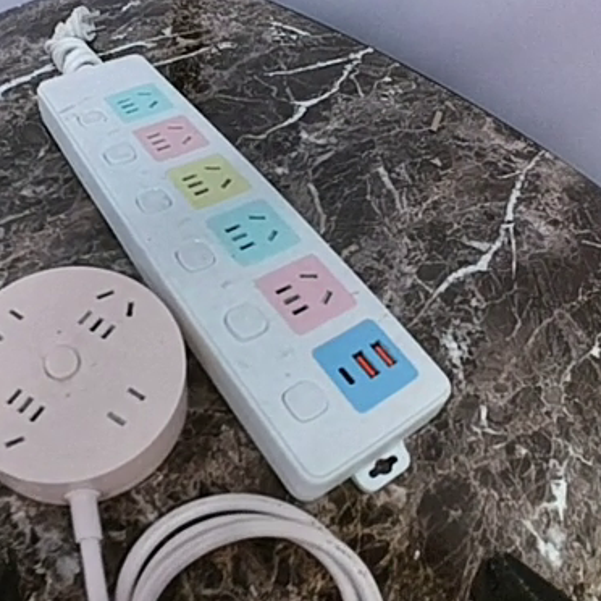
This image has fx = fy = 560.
Does a tool sliding straight from the marble located at (344, 180) to the round pink socket located at (67, 403) move toward the image's right edge? No.
If a lamp at the camera lit two equally pale objects, which would get less light, the marble located at (344, 180) or the round pink socket located at (67, 403)? The marble.
If the round pink socket located at (67, 403) and the marble located at (344, 180) traded places in a tray, with the marble located at (344, 180) moving to where the round pink socket located at (67, 403) is, which way in the image would the marble located at (344, 180) move, left or right? Left.
